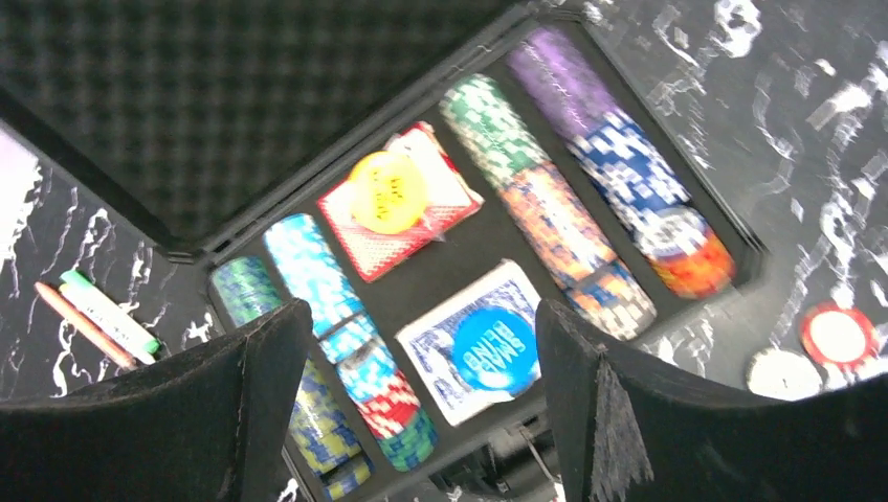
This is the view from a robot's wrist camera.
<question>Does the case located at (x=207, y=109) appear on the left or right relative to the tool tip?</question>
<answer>left</answer>
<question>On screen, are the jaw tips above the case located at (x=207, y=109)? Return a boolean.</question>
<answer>false</answer>
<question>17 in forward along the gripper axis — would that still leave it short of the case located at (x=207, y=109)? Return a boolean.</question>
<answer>false</answer>
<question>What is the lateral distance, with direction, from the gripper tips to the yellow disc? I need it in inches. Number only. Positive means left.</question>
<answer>1.0</answer>
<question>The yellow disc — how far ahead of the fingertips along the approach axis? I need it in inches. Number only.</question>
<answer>5.3</answer>
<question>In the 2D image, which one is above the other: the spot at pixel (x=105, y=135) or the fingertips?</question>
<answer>the spot at pixel (x=105, y=135)</answer>
